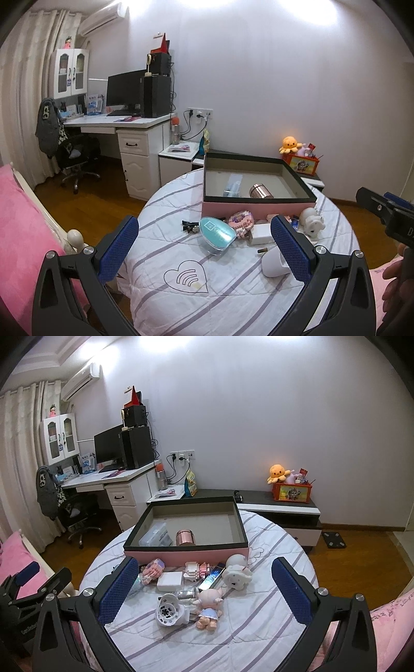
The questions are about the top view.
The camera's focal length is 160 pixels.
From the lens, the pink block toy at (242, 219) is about 0.288 m away.
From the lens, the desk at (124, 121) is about 1.124 m away.
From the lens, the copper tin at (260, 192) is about 0.357 m away.
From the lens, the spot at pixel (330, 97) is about 1.049 m away.
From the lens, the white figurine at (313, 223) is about 0.265 m away.
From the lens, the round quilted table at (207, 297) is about 0.174 m away.
